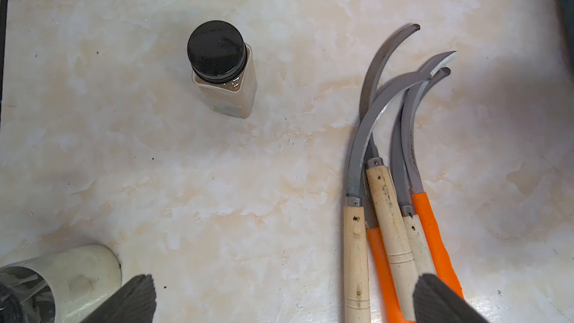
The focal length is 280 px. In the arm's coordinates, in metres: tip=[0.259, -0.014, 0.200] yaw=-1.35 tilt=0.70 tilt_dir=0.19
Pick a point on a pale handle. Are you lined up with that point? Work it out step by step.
Pale handle: pixel (357, 275)
Spot straight below the gripper: (276, 234)
Offset right in the picture ≈ 0.073 m
Offset up in the picture ≈ -0.033 m
Picture right, in the arm's axes = (cos(yaw), sin(yaw)) = (cos(-1.35), sin(-1.35)) = (0.219, -0.976)
Picture up, in the arm's axes = (-sin(yaw), cos(yaw)) = (0.976, 0.219)
Move = offset right · picture right + offset up · picture up = 0.073 · (0.219, -0.976) + (-0.033) · (0.976, 0.219) = (-0.016, -0.078) m
New position = tip + move = (0.259, -0.014) + (-0.016, -0.078) = (0.243, -0.092) m
Length of the move = √((-0.016)² + (-0.078)²) = 0.080 m
Lined up (within 0.02 m)? 0.080 ≥ 0.02, so no
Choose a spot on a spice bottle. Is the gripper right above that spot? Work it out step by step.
Spice bottle: pixel (221, 55)
Spot straight below the gripper: (276, 234)
Offset right in the picture ≈ -0.041 m
Offset up in the picture ≈ 0.125 m
Picture right, in the arm's axes = (cos(yaw), sin(yaw)) = (cos(-1.35), sin(-1.35)) = (0.219, -0.976)
Picture up, in the arm's axes = (-sin(yaw), cos(yaw)) = (0.976, 0.219)
Move = offset right · picture right + offset up · picture up = -0.041 · (0.219, -0.976) + 0.125 · (0.976, 0.219) = (0.113, 0.067) m
New position = tip + move = (0.259, -0.014) + (0.113, 0.067) = (0.372, 0.053) m
Length of the move = √(0.113² + 0.067²) = 0.131 m
Lined up (within 0.02 m)? 0.131 ≥ 0.02, so no
